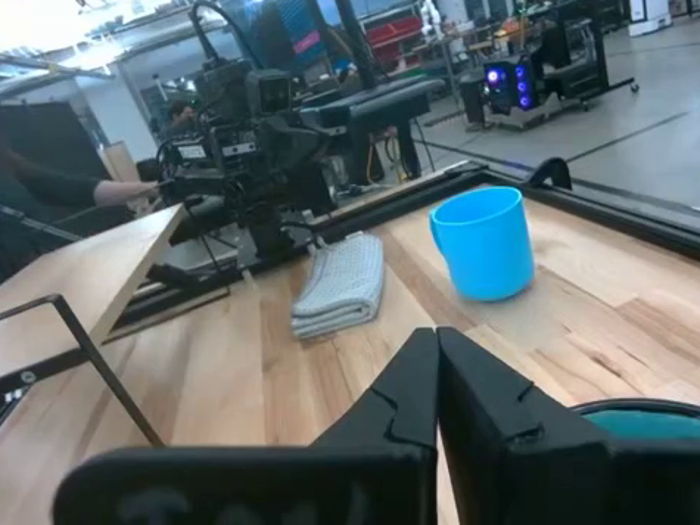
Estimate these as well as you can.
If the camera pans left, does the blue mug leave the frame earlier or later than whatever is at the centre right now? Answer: Earlier.
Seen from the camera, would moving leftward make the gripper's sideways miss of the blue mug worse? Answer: Yes.
